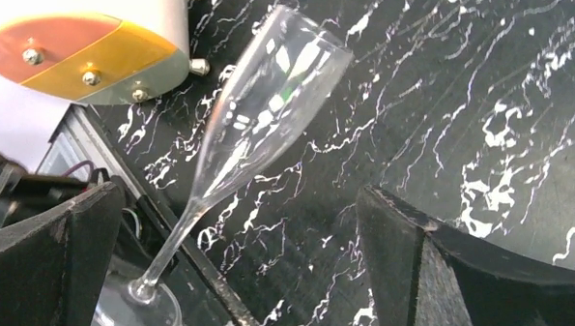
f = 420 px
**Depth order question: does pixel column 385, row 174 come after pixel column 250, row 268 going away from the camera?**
No

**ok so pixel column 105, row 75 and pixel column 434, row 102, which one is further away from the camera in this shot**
Of pixel column 105, row 75 and pixel column 434, row 102, the one sitting further away is pixel column 105, row 75.

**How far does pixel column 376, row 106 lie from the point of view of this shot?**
From the lens, pixel column 376, row 106 is about 456 millimetres away.

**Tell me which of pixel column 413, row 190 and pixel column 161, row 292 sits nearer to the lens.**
In the comparison between pixel column 413, row 190 and pixel column 161, row 292, the closer to the camera is pixel column 161, row 292.

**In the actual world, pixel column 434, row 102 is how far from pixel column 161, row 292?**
As the crow flies, pixel column 434, row 102 to pixel column 161, row 292 is 309 millimetres.

